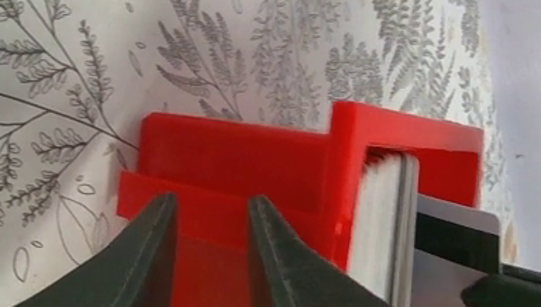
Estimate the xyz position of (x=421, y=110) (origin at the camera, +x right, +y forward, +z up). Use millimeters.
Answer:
(98, 402, 28)

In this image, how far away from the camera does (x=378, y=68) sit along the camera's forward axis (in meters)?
0.339

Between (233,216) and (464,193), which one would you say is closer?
(233,216)

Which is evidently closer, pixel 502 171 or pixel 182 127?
pixel 182 127

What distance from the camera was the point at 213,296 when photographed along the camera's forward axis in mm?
174

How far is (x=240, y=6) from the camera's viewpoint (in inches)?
9.00

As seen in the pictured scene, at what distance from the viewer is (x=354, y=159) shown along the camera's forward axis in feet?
0.492

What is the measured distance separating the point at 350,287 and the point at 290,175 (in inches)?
2.88

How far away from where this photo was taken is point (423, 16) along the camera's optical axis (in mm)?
384

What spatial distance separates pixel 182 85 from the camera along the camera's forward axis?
0.208 meters

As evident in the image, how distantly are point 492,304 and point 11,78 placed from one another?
15.0 cm

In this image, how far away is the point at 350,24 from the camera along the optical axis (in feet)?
1.000

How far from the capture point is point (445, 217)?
0.196m

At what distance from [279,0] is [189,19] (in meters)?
0.056

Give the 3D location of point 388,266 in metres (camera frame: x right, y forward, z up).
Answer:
(0.034, 0.181, -0.033)

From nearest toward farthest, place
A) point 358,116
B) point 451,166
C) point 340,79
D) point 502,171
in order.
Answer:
1. point 358,116
2. point 451,166
3. point 340,79
4. point 502,171

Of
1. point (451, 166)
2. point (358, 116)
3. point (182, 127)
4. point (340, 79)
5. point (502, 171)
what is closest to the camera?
point (358, 116)

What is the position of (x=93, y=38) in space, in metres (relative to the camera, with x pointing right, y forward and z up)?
(-0.052, 0.173, 0.034)

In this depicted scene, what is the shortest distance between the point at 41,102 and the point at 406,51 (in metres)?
0.257

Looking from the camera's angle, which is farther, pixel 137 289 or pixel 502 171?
pixel 502 171

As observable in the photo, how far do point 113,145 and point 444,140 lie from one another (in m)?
0.109

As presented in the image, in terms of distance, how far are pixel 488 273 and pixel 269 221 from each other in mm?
96

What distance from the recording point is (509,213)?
0.661m
